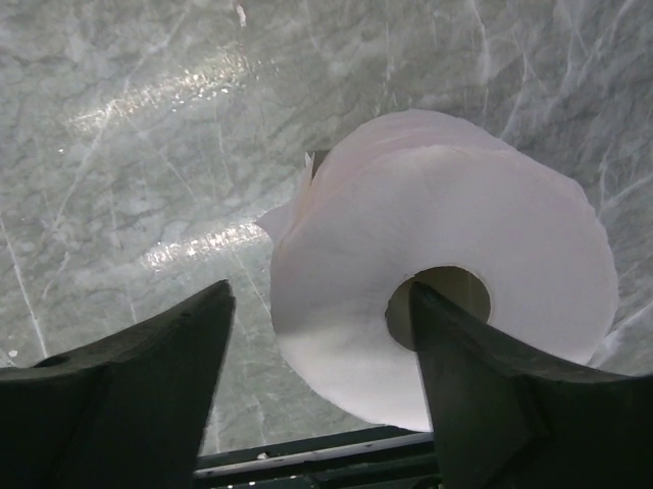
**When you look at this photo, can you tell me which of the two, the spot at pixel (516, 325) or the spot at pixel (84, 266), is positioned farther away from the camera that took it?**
The spot at pixel (84, 266).

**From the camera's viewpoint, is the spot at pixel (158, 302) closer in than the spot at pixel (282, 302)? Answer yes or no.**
No.

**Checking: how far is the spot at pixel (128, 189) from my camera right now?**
About 9.2 in.

